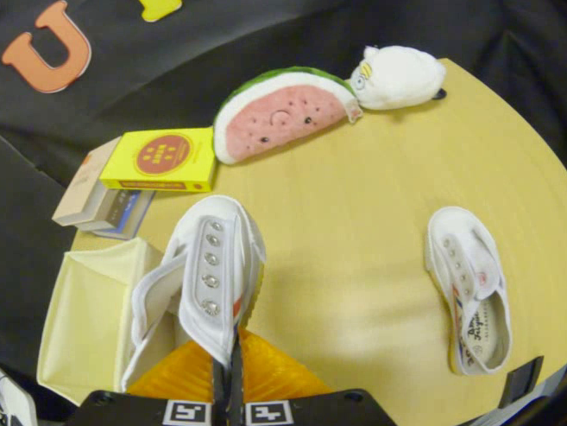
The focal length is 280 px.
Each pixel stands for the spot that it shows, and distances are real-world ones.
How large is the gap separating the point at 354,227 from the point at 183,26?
69.2cm

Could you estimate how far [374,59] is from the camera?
0.450 metres

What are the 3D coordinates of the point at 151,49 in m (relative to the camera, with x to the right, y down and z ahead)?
(-0.339, -0.517, 0.570)

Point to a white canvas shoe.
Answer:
(205, 276)

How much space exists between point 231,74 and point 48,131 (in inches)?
27.77

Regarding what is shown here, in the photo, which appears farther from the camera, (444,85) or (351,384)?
(444,85)

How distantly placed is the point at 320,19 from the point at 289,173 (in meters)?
0.515

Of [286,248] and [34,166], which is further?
[34,166]

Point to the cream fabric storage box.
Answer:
(89, 315)

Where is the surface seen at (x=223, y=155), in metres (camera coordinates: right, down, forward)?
(-0.119, -0.133, 0.547)

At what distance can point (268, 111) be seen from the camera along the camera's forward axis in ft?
1.563

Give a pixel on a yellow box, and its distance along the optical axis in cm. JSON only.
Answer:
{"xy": [160, 160], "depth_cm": 55.7}

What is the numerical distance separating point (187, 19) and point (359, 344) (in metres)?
0.856

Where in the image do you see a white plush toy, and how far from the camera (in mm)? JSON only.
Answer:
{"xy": [398, 76], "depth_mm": 427}

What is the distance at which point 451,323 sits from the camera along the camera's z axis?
0.892 ft

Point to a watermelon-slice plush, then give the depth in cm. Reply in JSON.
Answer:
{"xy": [283, 112], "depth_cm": 47.9}

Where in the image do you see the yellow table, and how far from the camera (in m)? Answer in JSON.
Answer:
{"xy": [365, 190], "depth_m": 0.436}

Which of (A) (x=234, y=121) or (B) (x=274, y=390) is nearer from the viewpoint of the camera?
(B) (x=274, y=390)

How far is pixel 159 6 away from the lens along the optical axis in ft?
1.523

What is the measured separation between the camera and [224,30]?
566 mm

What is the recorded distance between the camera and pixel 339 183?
462mm

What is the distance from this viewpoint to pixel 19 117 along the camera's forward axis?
0.598 metres

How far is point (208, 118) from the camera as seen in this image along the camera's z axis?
31.17 inches
